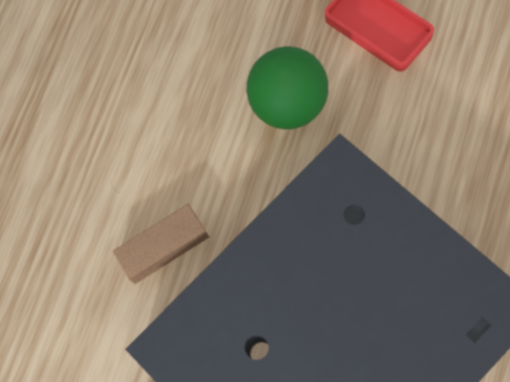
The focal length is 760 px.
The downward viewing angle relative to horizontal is 72°.
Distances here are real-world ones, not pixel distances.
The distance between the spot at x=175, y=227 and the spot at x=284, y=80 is 12.3 centimeters.
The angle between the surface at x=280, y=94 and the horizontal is 35°.
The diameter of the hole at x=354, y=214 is 1.3 centimeters.
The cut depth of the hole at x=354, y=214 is 0.5 centimeters.
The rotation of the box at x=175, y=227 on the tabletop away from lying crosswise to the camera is 32°.
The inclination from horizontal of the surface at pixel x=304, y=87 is 37°.
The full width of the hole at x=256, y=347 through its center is 1.5 centimeters.
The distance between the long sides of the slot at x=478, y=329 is 0.7 centimeters.
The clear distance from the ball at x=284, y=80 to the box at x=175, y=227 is 7.6 centimeters.
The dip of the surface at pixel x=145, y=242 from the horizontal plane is 0°.
